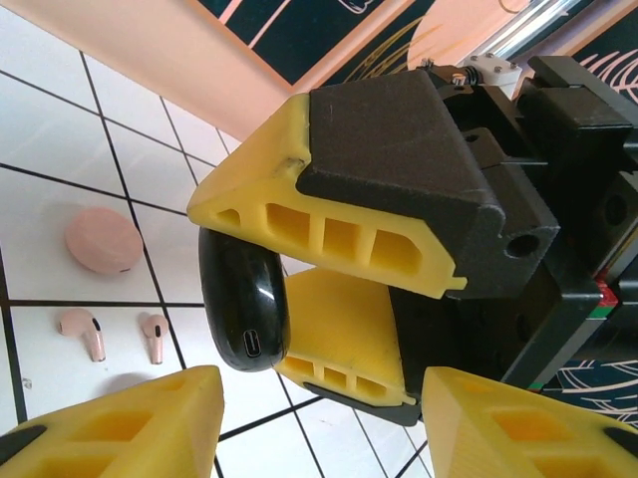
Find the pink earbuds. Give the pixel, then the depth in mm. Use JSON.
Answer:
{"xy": [80, 334], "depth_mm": 221}

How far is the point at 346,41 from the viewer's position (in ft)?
1.95

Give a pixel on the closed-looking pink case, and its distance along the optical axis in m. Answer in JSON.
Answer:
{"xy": [103, 240], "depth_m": 0.254}

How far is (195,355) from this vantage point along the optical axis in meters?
0.28

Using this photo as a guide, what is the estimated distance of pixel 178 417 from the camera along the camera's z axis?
2.74 inches

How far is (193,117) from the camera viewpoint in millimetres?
532

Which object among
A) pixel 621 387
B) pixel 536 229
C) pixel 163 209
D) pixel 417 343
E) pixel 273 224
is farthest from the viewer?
pixel 621 387

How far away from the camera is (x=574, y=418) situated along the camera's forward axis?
0.07 meters

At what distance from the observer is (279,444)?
29.5cm

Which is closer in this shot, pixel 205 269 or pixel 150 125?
pixel 205 269

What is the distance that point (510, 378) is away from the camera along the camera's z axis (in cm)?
9.9

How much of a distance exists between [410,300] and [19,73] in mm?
354

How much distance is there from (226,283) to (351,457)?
32.9 centimetres

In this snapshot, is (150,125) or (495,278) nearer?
(495,278)

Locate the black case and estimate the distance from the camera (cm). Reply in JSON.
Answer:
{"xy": [242, 299], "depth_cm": 9.1}

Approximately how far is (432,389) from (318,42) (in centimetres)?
58.5

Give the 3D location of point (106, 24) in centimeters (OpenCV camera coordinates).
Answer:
(-22.7, -23.4, 42.1)

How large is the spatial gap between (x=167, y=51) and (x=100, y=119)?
16.9cm

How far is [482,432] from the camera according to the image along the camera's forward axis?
0.210ft

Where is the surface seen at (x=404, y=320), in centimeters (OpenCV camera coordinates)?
(3.0, 2.7, 13.5)
